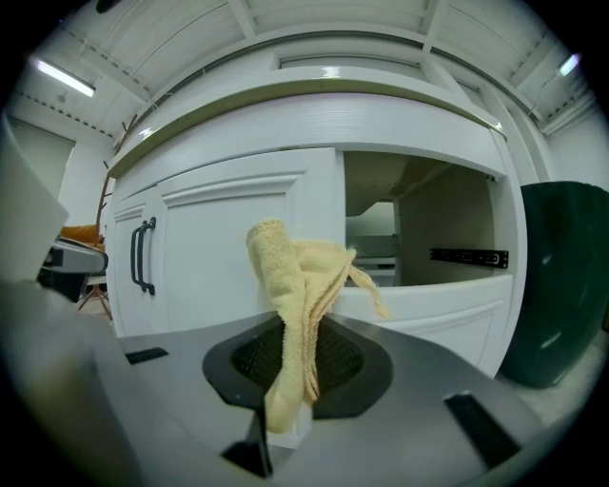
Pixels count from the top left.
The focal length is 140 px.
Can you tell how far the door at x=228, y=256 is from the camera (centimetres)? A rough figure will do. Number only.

15

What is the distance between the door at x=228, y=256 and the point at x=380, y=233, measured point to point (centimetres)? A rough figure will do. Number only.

62

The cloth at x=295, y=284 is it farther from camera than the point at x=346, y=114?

No

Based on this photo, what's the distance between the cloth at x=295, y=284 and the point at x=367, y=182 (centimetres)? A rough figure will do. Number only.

22

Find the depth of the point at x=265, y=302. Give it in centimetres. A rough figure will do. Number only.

14

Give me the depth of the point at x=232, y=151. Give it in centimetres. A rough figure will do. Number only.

15

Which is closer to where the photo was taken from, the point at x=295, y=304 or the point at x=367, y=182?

point at x=295, y=304

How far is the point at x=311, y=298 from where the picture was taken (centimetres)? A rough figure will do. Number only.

9

